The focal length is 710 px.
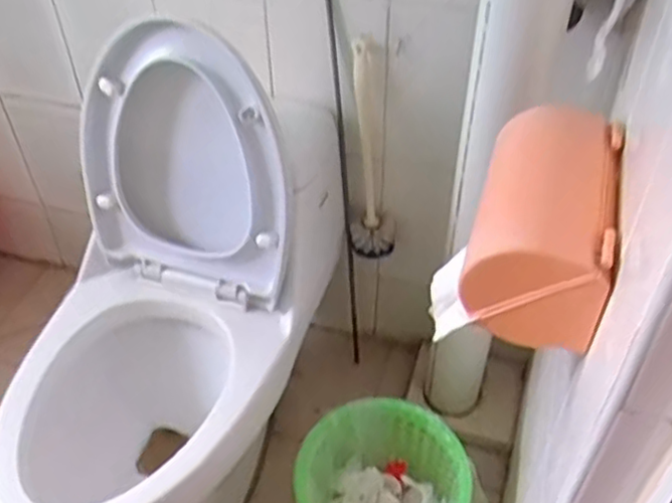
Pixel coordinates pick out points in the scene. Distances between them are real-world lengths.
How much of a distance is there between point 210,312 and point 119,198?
24.1 centimetres

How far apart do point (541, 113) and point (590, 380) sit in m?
0.277

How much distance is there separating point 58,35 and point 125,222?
0.438 m

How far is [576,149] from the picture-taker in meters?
0.685

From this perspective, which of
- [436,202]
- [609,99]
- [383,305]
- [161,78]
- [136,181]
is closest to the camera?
[609,99]

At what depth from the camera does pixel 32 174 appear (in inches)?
61.73

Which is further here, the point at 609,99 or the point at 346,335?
the point at 346,335

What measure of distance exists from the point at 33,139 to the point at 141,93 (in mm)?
586

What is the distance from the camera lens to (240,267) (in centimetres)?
113.9

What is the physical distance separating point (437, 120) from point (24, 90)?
2.854 ft

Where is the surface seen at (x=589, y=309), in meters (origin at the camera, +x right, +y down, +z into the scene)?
(0.235, 0.054, 0.655)

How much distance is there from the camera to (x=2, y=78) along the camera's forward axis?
1.452 m

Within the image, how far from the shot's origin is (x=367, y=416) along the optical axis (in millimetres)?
1194

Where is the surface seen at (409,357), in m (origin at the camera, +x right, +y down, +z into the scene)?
(0.159, 0.229, 1.522)

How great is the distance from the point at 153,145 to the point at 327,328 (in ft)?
2.100

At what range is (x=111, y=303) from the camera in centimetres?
123.2

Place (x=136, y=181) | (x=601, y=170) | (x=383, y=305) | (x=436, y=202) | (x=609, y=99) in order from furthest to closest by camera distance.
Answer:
(x=383, y=305) > (x=436, y=202) > (x=136, y=181) > (x=609, y=99) > (x=601, y=170)

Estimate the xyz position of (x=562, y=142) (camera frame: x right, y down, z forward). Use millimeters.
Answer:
(222, -107, 692)

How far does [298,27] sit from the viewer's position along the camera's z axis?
1.132m

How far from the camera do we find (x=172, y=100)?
3.424ft

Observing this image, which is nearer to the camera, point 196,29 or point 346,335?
point 196,29

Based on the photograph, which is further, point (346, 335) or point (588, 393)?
point (346, 335)

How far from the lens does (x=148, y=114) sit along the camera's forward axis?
1073 mm
